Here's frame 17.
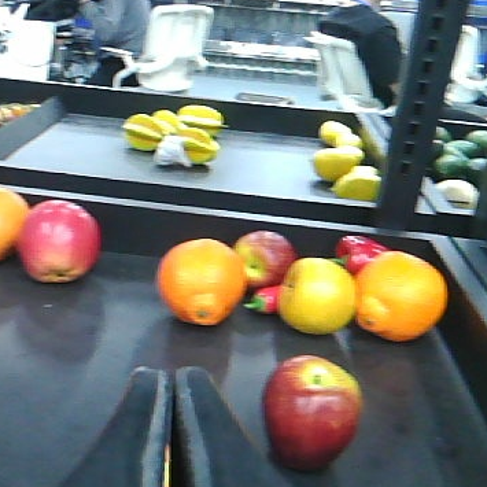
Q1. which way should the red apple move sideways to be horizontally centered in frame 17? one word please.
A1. right

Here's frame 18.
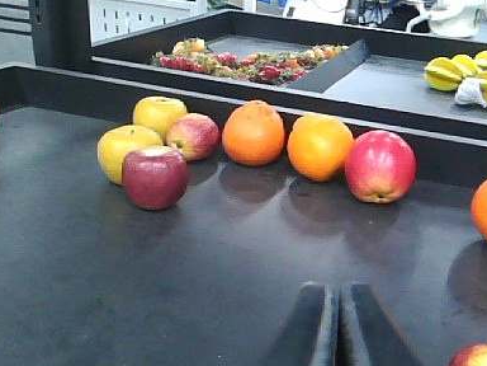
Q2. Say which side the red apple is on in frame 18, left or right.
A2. right

